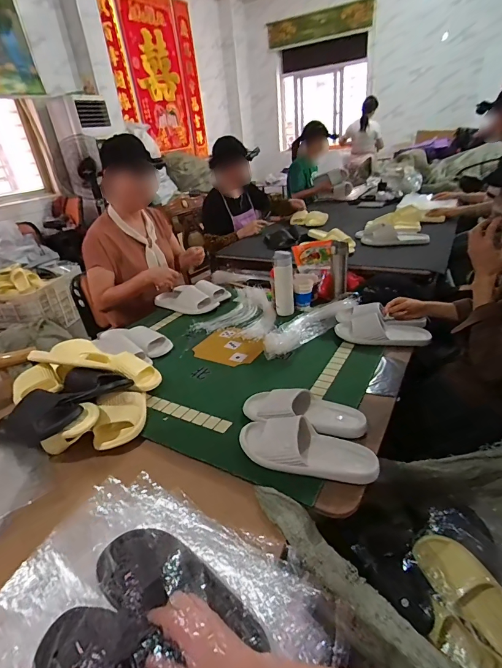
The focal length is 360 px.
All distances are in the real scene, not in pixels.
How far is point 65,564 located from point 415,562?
64.9 cm

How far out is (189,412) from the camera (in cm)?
85.5

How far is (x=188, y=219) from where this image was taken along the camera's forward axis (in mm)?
2367

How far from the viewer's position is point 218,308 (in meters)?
1.408

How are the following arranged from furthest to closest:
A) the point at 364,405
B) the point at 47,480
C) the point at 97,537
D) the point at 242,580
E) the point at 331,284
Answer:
the point at 331,284 > the point at 364,405 > the point at 47,480 > the point at 97,537 > the point at 242,580

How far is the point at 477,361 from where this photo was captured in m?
0.942

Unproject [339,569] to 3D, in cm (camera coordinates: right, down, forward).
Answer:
(14.6, 39.1, 59.2)

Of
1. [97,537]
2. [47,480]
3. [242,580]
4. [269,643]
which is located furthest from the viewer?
[47,480]

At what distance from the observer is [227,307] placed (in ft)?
4.679

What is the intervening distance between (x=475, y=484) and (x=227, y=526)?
1.908 ft

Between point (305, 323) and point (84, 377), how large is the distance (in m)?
0.686

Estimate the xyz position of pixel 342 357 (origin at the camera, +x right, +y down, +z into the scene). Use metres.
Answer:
(0.261, 0.068, 1.024)

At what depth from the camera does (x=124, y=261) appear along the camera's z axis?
4.694ft

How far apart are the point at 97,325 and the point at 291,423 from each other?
1263mm

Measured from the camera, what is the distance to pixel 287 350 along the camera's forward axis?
1.049 metres

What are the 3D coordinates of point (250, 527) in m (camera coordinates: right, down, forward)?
(-0.002, 0.322, 0.593)

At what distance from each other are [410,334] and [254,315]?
0.518 m

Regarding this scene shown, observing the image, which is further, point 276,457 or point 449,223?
point 449,223

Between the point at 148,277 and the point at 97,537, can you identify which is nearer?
the point at 97,537

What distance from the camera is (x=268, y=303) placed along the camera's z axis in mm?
1371

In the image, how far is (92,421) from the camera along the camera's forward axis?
2.436 ft

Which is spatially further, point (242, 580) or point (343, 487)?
point (343, 487)

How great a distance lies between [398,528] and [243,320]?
776 millimetres
